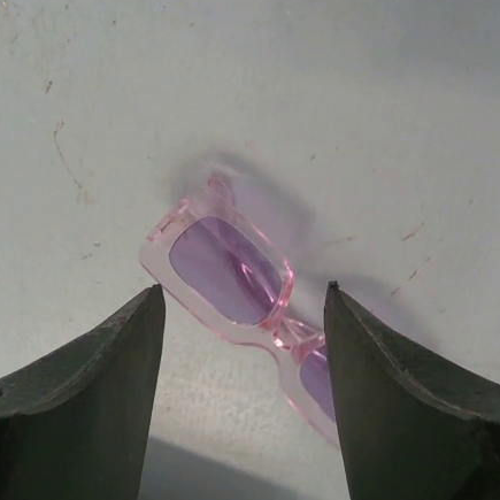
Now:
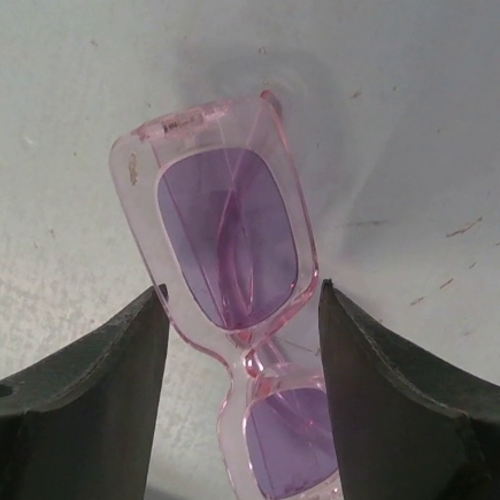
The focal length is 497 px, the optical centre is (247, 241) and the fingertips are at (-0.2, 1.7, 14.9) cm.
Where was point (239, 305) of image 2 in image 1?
[256, 308]
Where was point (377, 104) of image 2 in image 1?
[327, 160]
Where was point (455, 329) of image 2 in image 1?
[431, 309]
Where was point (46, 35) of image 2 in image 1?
[122, 159]
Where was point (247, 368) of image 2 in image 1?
[280, 345]
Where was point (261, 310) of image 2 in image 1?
[268, 308]
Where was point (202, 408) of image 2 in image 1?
[259, 396]
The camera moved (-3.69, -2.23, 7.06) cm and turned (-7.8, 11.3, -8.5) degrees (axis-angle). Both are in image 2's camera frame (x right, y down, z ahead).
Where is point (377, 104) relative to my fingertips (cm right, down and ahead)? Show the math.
Same point in image 1: (327, 160)
Lens distortion: small
Without the rotation = (327, 160) rotated by (7.8, -11.3, 8.5) degrees = (246, 96)
Disparity in x = 246 - 377 = -131 px
Pixels from centre = 246 - 247 = -1 px
Depth = (focal length · move right - pixels from centre · move ahead) / disparity = (497 · (-3.69) - (-1) · 7.06) / (-131) = (-1833.93 - (-7.06)) / (-131) = -1826.87 / (-131) = 13.9 cm
Right of the camera = (x - centre x) · depth / focal length = (377 - 247) · 13.9 / 497 = 3.6 cm
Down from the camera = (y - centre y) · depth / focal length = (104 - 241) · 13.9 / 497 = -3.8 cm
Offset = (right, down, depth) - fingertips = (3.6, -3.8, 13.9) - (-0.2, 1.7, 14.9) = (3.8, -5.5, -1.0) cm
Between the fingers? no
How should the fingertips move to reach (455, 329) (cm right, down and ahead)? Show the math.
Same point in image 1: (431, 309)
Lens distortion: small
Without the rotation = (431, 309) rotated by (7.8, -11.3, 8.5) degrees = (318, 257)
Disparity in x = 318 - 455 = -137 px
Pixels from centre = 318 - 247 = 71 px
Depth = (focal length · move right - pixels from centre · move ahead) / disparity = (497 · (-3.69) - 71 · 7.06) / (-137) = (-1833.93 - 501.26) / (-137) = -2335.19 / (-137) = 17.0 cm
Right of the camera = (x - centre x) · depth / focal length = (455 - 247) · 17.0 / 497 = 7.1 cm
Down from the camera = (y - centre y) · depth / focal length = (329 - 241) · 17.0 / 497 = 3.0 cm
Offset = (right, down, depth) - fingertips = (7.1, 3.0, 17.0) - (-0.2, 1.7, 14.9) = (7.3, 1.3, 2.1) cm
Between the fingers? no
